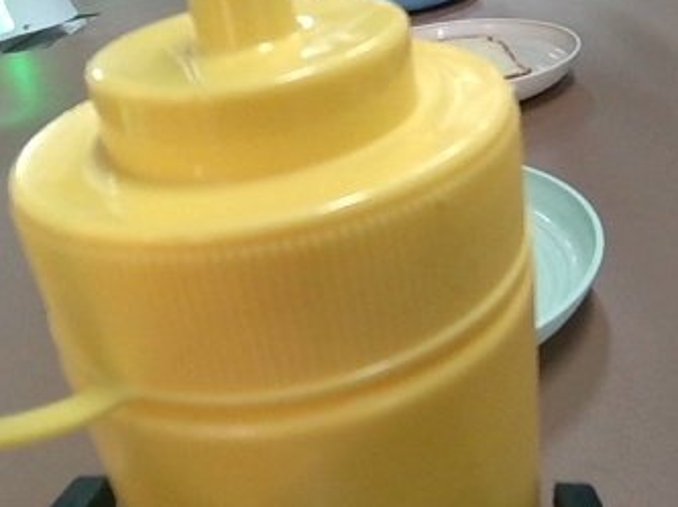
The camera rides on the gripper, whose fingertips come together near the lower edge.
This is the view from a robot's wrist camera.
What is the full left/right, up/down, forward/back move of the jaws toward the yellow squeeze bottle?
left: 0.1 cm, up: 7.0 cm, back: 8.3 cm
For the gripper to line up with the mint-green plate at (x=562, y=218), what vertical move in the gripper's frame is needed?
up: 3.4 cm
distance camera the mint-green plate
37.3 cm
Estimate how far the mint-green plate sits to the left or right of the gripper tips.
right: 9.3 cm
